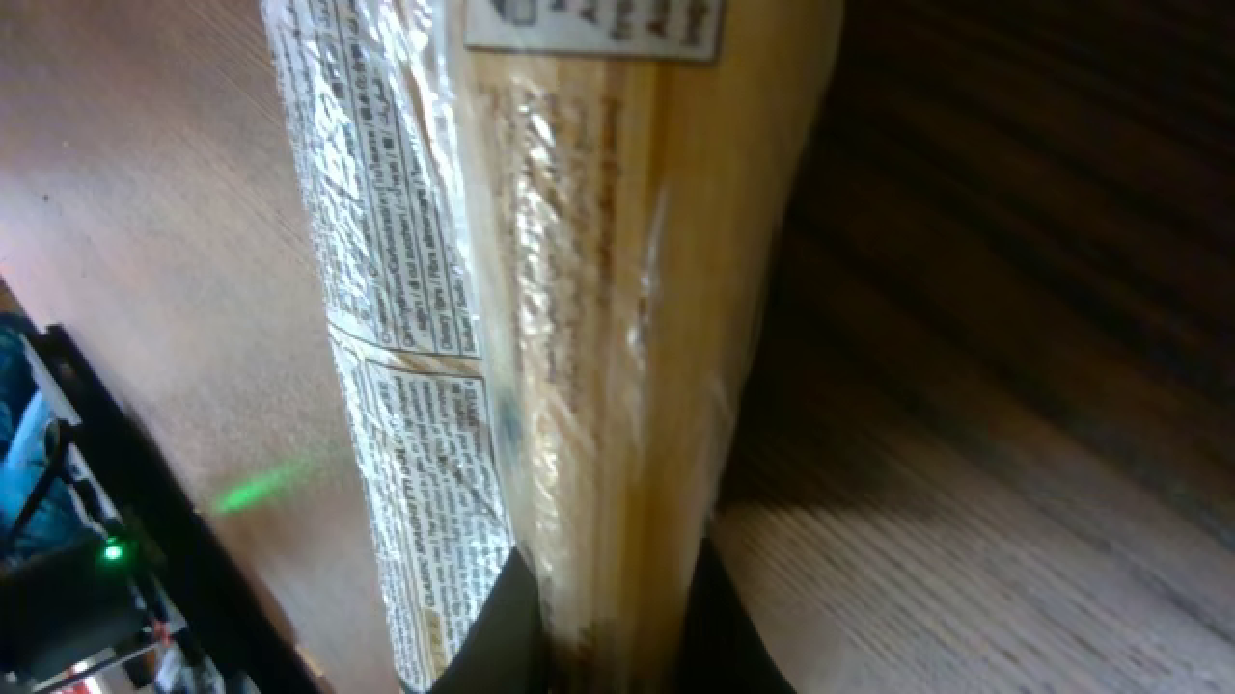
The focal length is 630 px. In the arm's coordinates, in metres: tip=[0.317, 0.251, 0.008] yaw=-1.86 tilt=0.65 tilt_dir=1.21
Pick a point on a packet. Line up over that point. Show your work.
Packet: at (581, 290)
Where the gripper would land: (685, 505)
Error right in the image ~ 0.011 m (measured parallel to the ground, though from here the point appears left of the landing spot)
Error up in the image ~ 0.051 m
Image right, in the arm's axes = (cos(yaw), sin(yaw)) = (cos(-1.86), sin(-1.86)) = (-0.285, -0.958)
Image up, in the arm's axes = (-sin(yaw), cos(yaw)) = (0.958, -0.285)
Move = error right * image right + error up * image up = 0.011 * (-0.285, -0.958) + 0.051 * (0.958, -0.285) = (0.046, -0.025) m
New position = tip + move = (0.317, 0.251) + (0.046, -0.025) = (0.363, 0.226) m
Length of the move = sqrt(0.046**2 + (-0.025)**2) = 0.052 m
Lined up before the move (within 0.02 m)? 0.052 >= 0.02, so no
